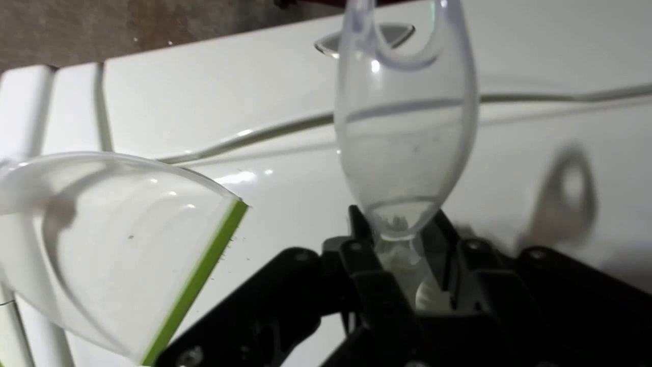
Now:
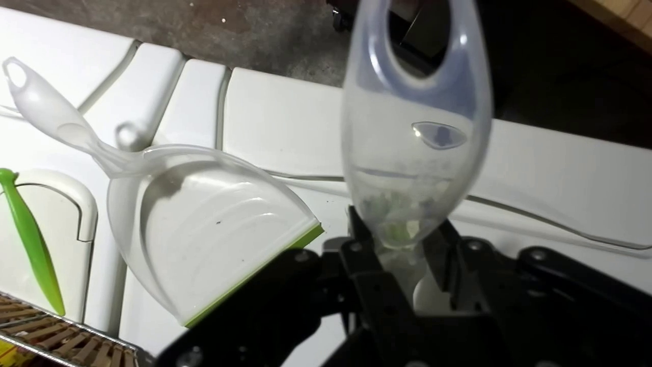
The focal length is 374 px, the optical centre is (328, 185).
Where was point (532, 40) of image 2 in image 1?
out of view
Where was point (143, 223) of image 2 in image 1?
[54, 264]
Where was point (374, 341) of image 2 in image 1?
on the gripper
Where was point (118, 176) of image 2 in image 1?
out of view
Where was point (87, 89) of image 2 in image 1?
out of view
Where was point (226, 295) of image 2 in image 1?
[172, 315]
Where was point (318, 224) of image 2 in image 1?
[237, 200]
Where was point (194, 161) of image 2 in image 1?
[82, 177]
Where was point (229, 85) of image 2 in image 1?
[106, 82]
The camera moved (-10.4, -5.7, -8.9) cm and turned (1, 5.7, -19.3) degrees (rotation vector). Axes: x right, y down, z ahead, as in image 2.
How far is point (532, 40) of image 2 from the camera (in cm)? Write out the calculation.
In image 1: out of view, so can't triangulate
Depth by eye ≈ 116.9 cm
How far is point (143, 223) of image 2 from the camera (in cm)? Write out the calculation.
In image 1: (54, 264)
Lens distortion: small
Corrected for the turn = (54, 264) rotated by (-1, -5.7, 19.3) degrees = (-21, 168)
Parallax in x = -21 − 143 = -164 px
Pixels from centre = -21 − 328 = -349 px
Depth = (focal length × move right − pixels from centre × move ahead) / parallax = (374 × (-10.4) − (-349) × (-8.9)) / (-164) = (-3889.6 − 3106.1) / (-164) = -6995.7 / (-164) = 42.7 cm
